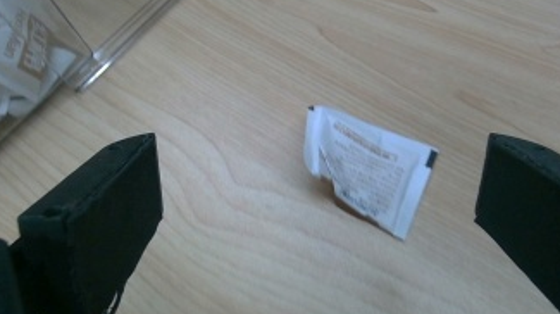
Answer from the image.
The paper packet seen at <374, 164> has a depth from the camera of 18 centimetres.
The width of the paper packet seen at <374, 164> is 6 centimetres.
